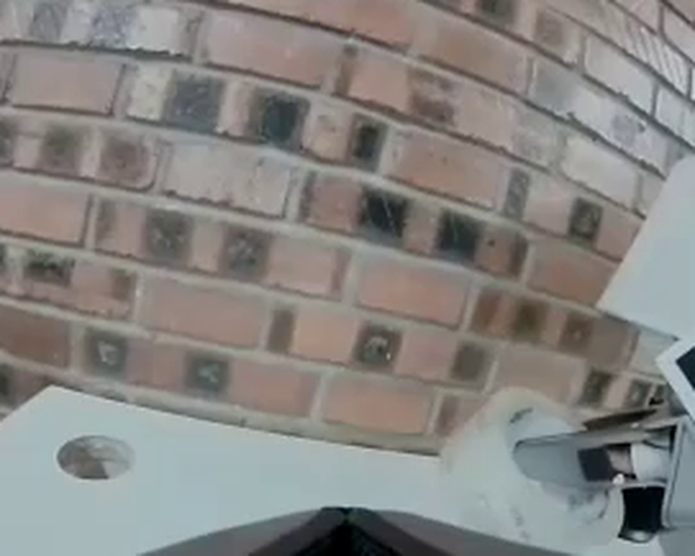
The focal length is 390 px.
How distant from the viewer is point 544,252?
0.377m

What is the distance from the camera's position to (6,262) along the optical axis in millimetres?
294

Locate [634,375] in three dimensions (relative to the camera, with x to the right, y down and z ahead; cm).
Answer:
(36.8, 11.7, 42.0)

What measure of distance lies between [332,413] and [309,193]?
20.9cm

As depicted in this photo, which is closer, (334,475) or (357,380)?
(334,475)

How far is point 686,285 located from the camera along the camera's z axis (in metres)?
0.247

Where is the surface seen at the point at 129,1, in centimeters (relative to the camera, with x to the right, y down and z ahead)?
(-19.4, -25.6, 28.7)

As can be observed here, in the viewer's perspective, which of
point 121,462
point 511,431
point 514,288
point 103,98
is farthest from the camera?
point 514,288

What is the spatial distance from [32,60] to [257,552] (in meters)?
0.433

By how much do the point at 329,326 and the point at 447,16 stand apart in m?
0.317

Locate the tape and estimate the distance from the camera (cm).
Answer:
[509,444], 20.7 cm

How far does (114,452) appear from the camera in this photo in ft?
0.843

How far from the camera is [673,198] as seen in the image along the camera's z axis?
0.287 meters

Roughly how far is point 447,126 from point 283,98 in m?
0.150

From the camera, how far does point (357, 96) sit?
0.331m

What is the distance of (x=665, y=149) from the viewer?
0.390 meters

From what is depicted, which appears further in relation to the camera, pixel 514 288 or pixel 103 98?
pixel 514 288

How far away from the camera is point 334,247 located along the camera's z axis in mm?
344
